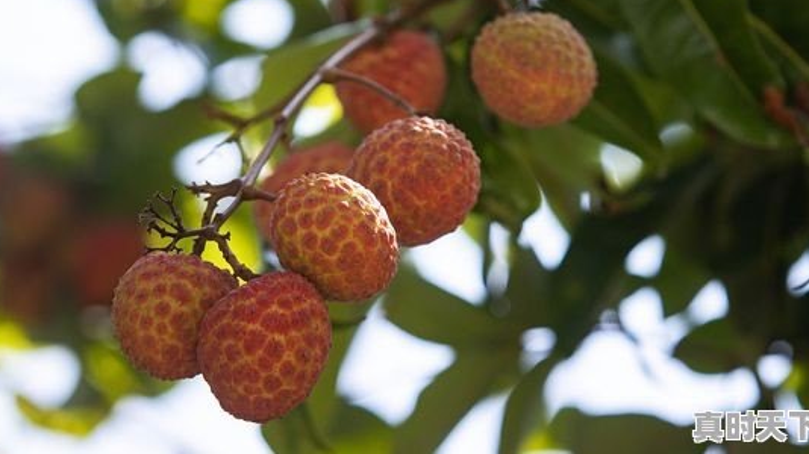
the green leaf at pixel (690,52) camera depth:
57.5 centimeters
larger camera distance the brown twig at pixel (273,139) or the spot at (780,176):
The spot at (780,176)
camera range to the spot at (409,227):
48.0 centimeters
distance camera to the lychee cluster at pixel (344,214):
44.6 centimeters
